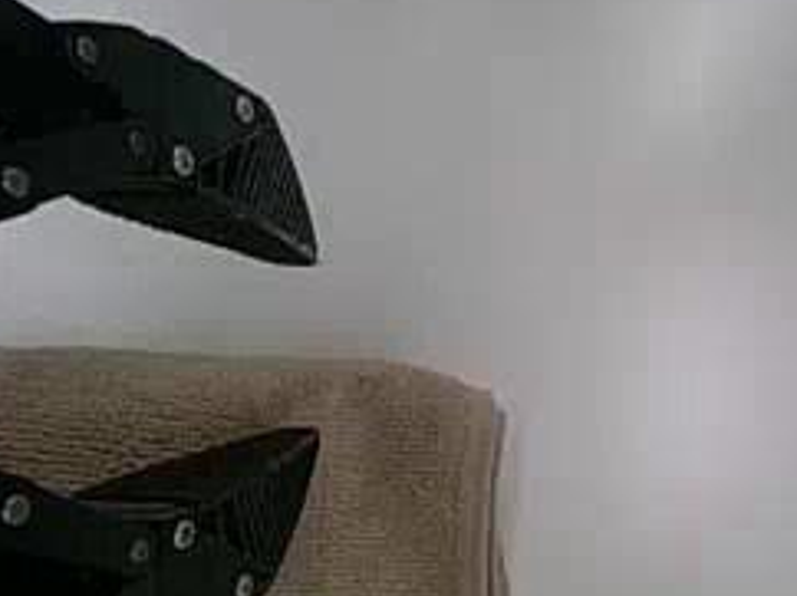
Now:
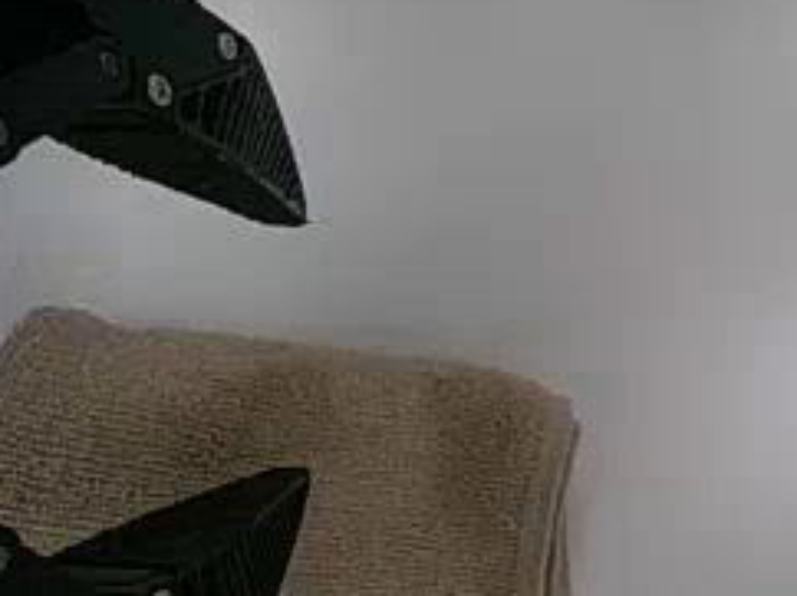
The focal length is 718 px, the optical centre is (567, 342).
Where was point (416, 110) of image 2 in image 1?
[310, 129]
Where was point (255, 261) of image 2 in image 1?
[158, 283]
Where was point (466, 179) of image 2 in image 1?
[367, 195]
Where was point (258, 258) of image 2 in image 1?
[161, 280]
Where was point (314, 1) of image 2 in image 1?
[193, 22]
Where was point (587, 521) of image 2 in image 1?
[522, 514]
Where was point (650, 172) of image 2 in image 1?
[541, 184]
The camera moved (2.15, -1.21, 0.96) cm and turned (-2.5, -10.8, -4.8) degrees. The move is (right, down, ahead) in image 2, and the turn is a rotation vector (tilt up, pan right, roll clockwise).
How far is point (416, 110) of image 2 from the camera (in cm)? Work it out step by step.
In image 1: (310, 129)
Lens distortion: small
Corrected for the turn = (310, 129) rotated by (2.5, 10.8, 4.8) degrees = (471, 90)
Disparity in x = 471 − 416 = 55 px
Pixels from centre = 471 − 567 = -96 px
Depth = (focal length × move right − pixels from centre × move ahead) / disparity = (718 × 2.15 − (-96) × 0.96) / 55 = (1543.7 − (-92.16)) / 55 = 1635.86 / 55 = 29.7 cm
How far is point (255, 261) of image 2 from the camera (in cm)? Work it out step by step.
In image 1: (158, 283)
Lens distortion: small
Corrected for the turn = (158, 283) rotated by (2.5, 10.8, 4.8) degrees = (327, 231)
Disparity in x = 327 − 255 = 72 px
Pixels from centre = 327 − 567 = -240 px
Depth = (focal length × move right − pixels from centre × move ahead) / disparity = (718 × 2.15 − (-240) × 0.96) / 72 = (1543.7 − (-230.4)) / 72 = 1774.1 / 72 = 24.6 cm
